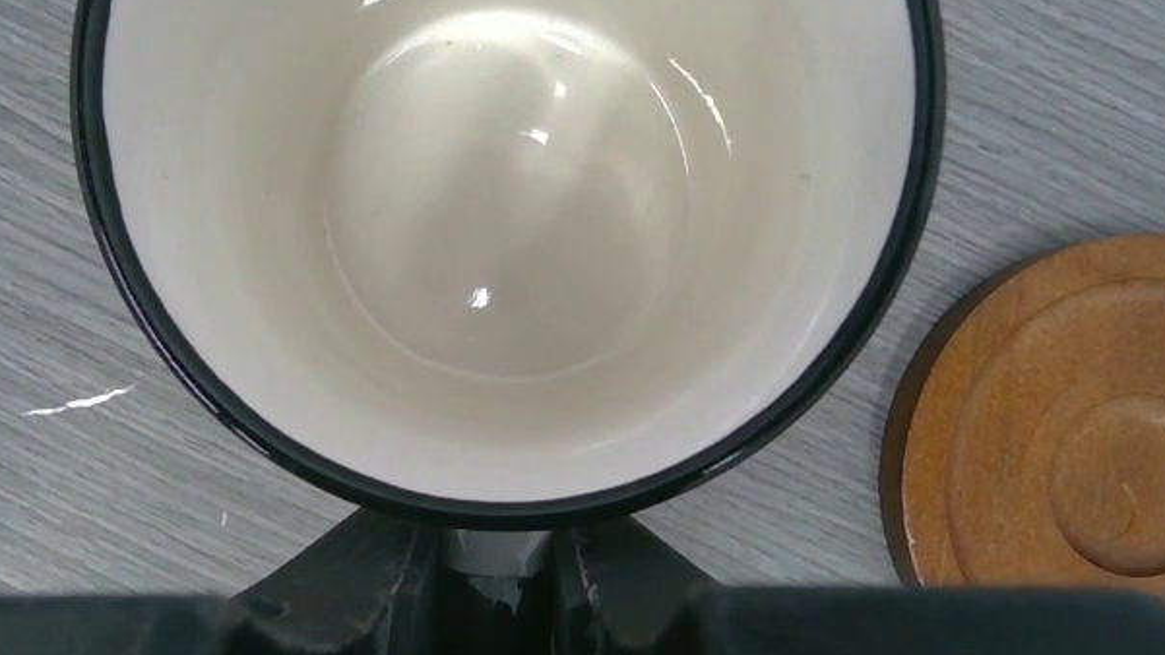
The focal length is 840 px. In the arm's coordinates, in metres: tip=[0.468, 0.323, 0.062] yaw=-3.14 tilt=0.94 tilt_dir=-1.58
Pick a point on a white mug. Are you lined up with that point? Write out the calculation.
White mug: pixel (510, 124)
Spot straight below the gripper: (498, 458)
Gap right in the picture ≈ 0.002 m
Gap up in the picture ≈ 0.050 m
Picture right, in the arm's axes = (cos(yaw), sin(yaw)) = (cos(-3.14), sin(-3.14)) = (-1.000, -0.002)
Picture up, in the arm's axes = (-sin(yaw), cos(yaw)) = (0.002, -1.000)
Move = gap right · picture right + gap up · picture up = 0.002 · (-1.000, -0.002) + 0.050 · (0.002, -1.000) = (-0.002, -0.050) m
New position = tip + move = (0.468, 0.323) + (-0.002, -0.050) = (0.466, 0.273) m
Length of the move = √((-0.002)² + (-0.050)²) = 0.050 m
Lined up (within 0.02 m)? 0.050 ≥ 0.02, so no
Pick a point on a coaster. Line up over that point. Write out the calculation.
Coaster: pixel (1115, 433)
Spot straight below the gripper: (498, 458)
Gap right in the picture ≈ 0.136 m
Gap up in the picture ≈ 0.003 m
Picture right, in the arm's axes = (cos(yaw), sin(yaw)) = (cos(-3.14), sin(-3.14)) = (-1.000, -0.002)
Picture up, in the arm's axes = (-sin(yaw), cos(yaw)) = (0.002, -1.000)
Move = gap right · picture right + gap up · picture up = 0.136 · (-1.000, -0.002) + 0.003 · (0.002, -1.000) = (-0.136, -0.003) m
New position = tip + move = (0.468, 0.323) + (-0.136, -0.003) = (0.332, 0.320) m
Length of the move = √((-0.136)² + (-0.003)²) = 0.136 m
Already lined up (within 0.02 m)? 0.136 ≥ 0.02, so no
